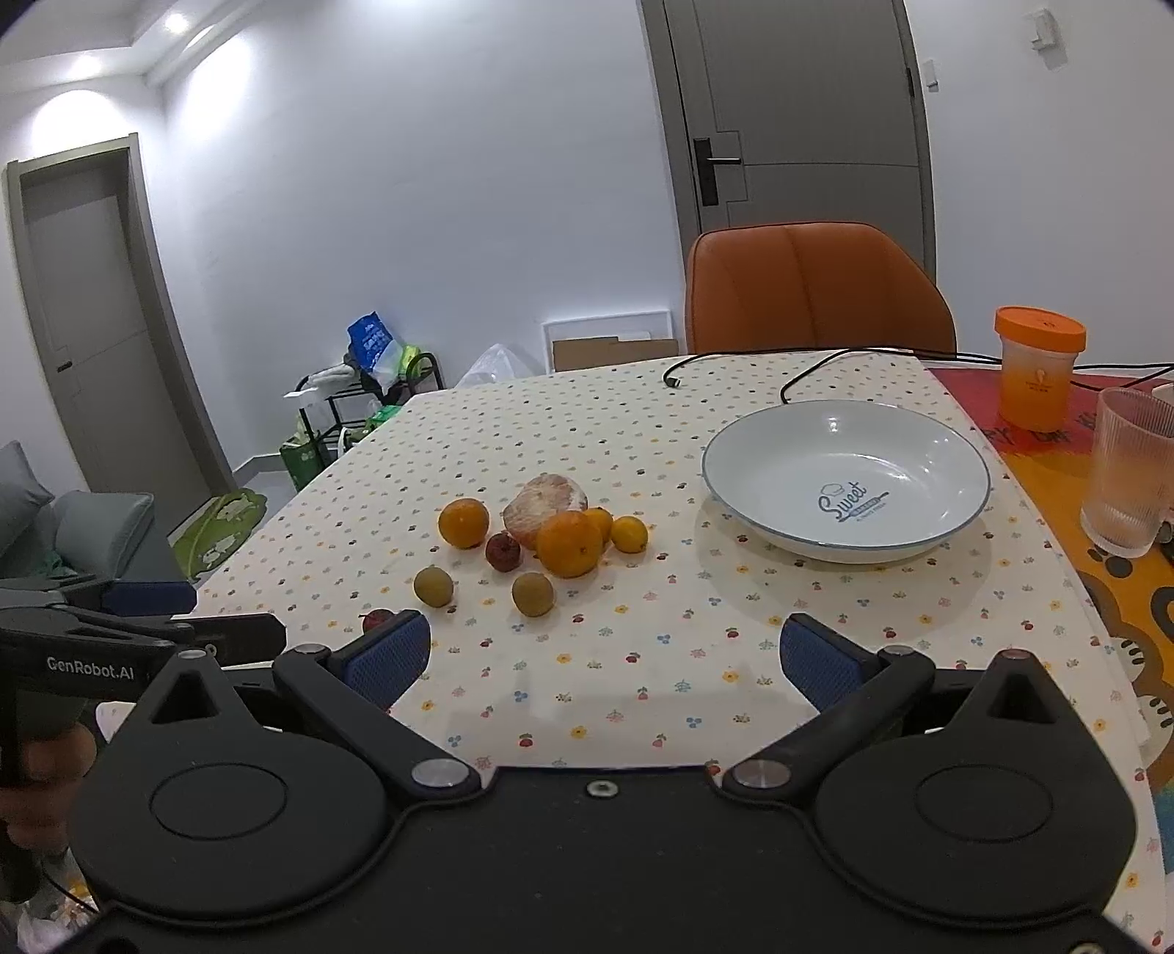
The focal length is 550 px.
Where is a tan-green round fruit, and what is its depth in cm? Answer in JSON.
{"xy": [532, 588], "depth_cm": 32.3}
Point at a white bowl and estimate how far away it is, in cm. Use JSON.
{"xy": [837, 481], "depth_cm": 39.1}
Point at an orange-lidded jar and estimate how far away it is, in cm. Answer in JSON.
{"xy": [1041, 343], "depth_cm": 36.8}
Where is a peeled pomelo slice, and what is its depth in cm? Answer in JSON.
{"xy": [548, 494], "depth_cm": 41.3}
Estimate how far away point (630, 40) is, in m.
1.338
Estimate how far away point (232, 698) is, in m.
0.063
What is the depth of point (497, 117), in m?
1.547
